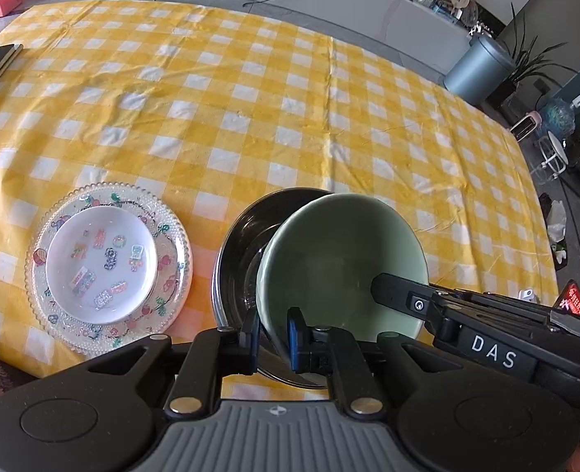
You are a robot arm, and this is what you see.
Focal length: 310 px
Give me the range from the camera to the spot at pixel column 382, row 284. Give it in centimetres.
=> 16.7
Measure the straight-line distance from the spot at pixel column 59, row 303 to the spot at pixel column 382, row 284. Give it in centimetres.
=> 22.8
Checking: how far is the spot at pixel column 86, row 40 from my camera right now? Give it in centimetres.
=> 31.5
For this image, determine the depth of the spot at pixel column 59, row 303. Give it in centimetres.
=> 18.2
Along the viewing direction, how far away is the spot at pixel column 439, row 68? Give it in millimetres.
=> 1387
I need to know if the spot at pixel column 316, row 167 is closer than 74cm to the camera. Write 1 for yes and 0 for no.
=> 1
